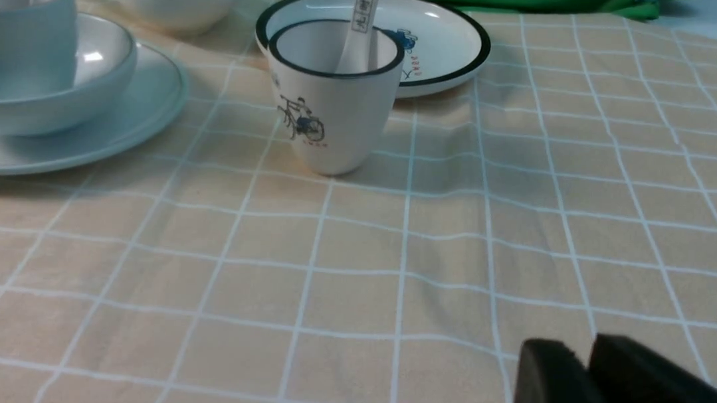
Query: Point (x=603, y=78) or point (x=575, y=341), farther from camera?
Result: point (x=603, y=78)
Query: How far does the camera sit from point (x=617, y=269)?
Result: about 32.9 cm
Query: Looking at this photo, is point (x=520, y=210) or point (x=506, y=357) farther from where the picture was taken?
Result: point (x=520, y=210)
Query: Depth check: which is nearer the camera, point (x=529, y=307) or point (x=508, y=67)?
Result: point (x=529, y=307)
